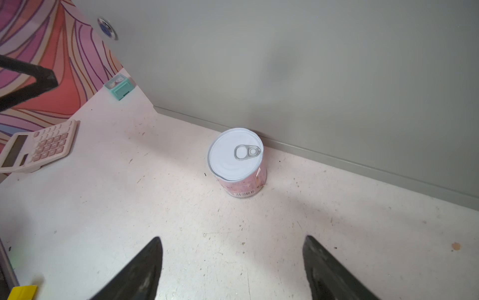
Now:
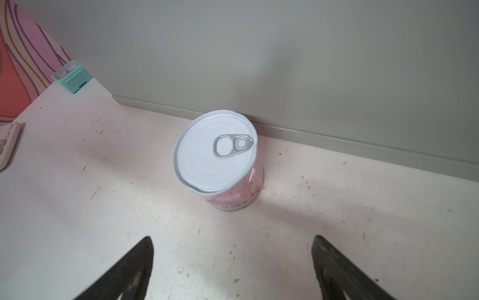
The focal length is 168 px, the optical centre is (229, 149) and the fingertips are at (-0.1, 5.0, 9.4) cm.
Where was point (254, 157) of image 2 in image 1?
[261, 160]
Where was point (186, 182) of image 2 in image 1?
[215, 172]
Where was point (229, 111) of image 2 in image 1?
[245, 129]
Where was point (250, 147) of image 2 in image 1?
[258, 154]
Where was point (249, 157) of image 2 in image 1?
[257, 160]
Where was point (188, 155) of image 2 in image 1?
[216, 156]
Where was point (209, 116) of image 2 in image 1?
[232, 131]
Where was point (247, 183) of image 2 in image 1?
[254, 177]
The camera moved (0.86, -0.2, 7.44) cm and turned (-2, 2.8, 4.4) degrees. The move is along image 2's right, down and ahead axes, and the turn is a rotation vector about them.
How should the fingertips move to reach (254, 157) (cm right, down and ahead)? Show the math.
Same point in image 1: (261, 160)
Lens distortion: small
Without the rotation = (261, 160) rotated by (2, -2.8, -4.4) degrees = (253, 152)
Disparity in y = 152 - 157 = -5 px, too small to triangulate
Depth by eye ≈ 12.9 cm
Right of the camera = (x - centre x) · depth / focal length = (254 - 229) · 12.9 / 168 = 1.9 cm
Down from the camera = (y - centre y) · depth / focal length = (157 - 149) · 12.9 / 168 = 0.6 cm
From the fingertips = (right, down, depth) - fingertips = (1.9, 0.6, 12.9) - (-0.1, 5.0, 9.4) = (2.0, -4.4, 3.5) cm
Is that point where the fingertips would close? no
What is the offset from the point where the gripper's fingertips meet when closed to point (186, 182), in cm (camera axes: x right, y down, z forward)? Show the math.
Same point in image 1: (215, 172)
Lens distortion: small
Without the rotation = (215, 172) rotated by (2, -2.8, -4.4) degrees = (208, 167)
Disparity in x = 208 - 186 = 22 px
Pixels from centre = 208 - 229 = -21 px
Depth = (focal length · move right - pixels from centre · move ahead) / disparity = (168 · 0.86 - (-21) · 7.44) / 22 = (144.48 - (-156.24)) / 22 = 300.72 / 22 = 13.7 cm
Right of the camera ≈ -3.5 cm
Down from the camera ≈ 2.5 cm
From the fingertips = (right, down, depth) - fingertips = (-3.5, 2.5, 13.7) - (-0.1, 5.0, 9.4) = (-3.4, -2.5, 4.3) cm
Is that point where the fingertips would close? no
